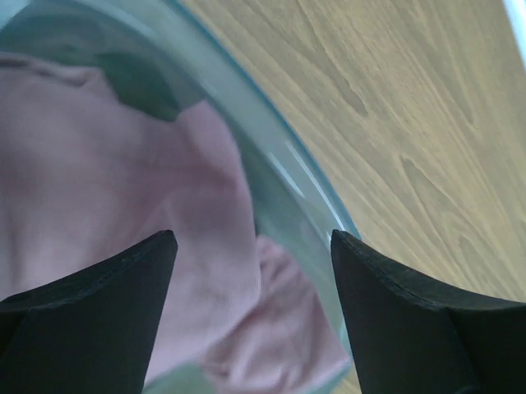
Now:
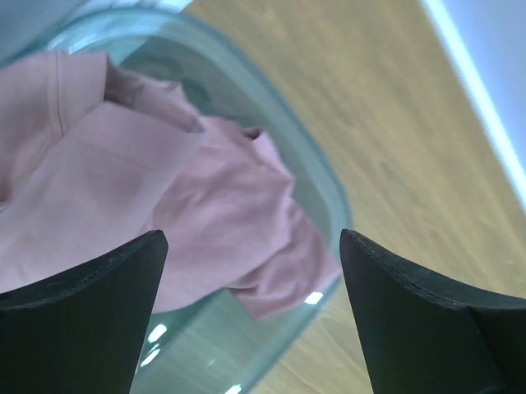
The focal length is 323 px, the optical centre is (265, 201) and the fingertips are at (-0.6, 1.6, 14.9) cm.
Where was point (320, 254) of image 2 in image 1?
[320, 331]
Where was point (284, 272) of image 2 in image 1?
[268, 351]
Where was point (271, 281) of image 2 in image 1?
[250, 361]
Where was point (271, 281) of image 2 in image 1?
[250, 364]
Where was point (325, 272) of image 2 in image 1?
[326, 359]
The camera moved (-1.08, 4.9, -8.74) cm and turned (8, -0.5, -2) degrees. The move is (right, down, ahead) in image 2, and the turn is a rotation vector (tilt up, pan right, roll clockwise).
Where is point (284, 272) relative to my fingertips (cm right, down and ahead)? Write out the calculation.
Same point in image 1: (268, 351)
Lens distortion: small
Corrected for the turn = (268, 351) rotated by (-8, 0.5, 2) degrees = (265, 410)
Shift in y = 410 − 272 = 138 px
Pixels from centre = 410 − 201 = 209 px
Depth = (focal length × move down − pixels from centre × move ahead) / shift = (323 × 4.9 − 209 × (-8.74)) / 138 = (1582.7 − (-1826.66)) / 138 = 3409.36 / 138 = 24.7 cm
Right of the camera = (x − centre x) × depth / focal length = (284 − 265) × 24.7 / 323 = 1.5 cm
Down from the camera = (y − centre y) × depth / focal length = (272 − 201) × 24.7 / 323 = 5.4 cm
From the fingertips = (right, down, depth) − fingertips = (1.5, 5.4, 24.7) − (-0.6, 1.6, 14.9) = (2.1, 3.8, 9.8) cm
Would the fingertips close on that exact spot? no
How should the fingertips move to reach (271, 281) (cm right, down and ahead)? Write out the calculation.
Same point in image 1: (250, 361)
Lens distortion: small
Corrected for the turn = (250, 361) rotated by (-8, 0.5, 2) degrees = (245, 421)
Shift in y = 421 − 281 = 140 px
Pixels from centre = 421 − 201 = 220 px
Depth = (focal length × move down − pixels from centre × move ahead) / shift = (323 × 4.9 − 220 × (-8.74)) / 140 = (1582.7 − (-1922.8)) / 140 = 3505.5 / 140 = 25.0 cm
Right of the camera = (x − centre x) × depth / focal length = (271 − 265) × 25.0 / 323 = 0.5 cm
Down from the camera = (y − centre y) × depth / focal length = (281 − 201) × 25.0 / 323 = 6.2 cm
From the fingertips = (right, down, depth) − fingertips = (0.5, 6.2, 25.0) − (-0.6, 1.6, 14.9) = (1.1, 4.6, 10.1) cm
Would the fingertips close on that exact spot? no
